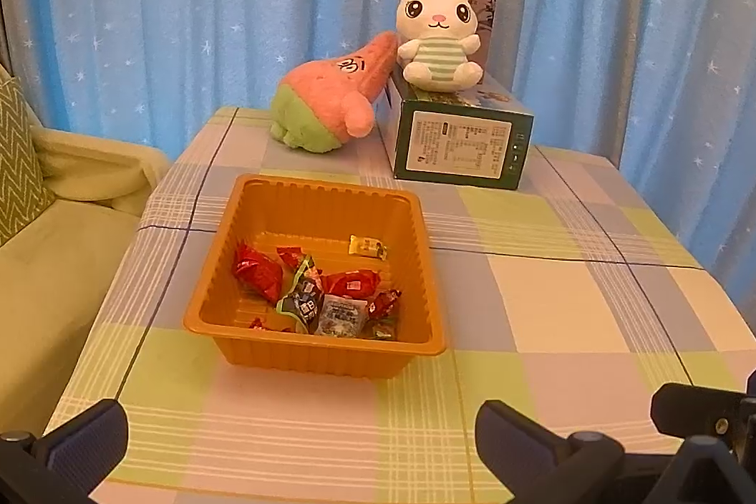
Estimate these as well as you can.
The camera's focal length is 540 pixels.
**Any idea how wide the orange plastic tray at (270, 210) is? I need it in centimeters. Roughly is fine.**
~21 centimeters.

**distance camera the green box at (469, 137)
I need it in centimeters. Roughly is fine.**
~75 centimeters.

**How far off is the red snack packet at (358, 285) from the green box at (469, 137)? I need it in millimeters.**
~352 millimeters.

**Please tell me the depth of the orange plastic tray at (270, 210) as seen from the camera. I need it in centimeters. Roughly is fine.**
~64 centimeters.

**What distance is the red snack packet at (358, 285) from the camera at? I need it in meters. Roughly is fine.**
~0.54 meters.

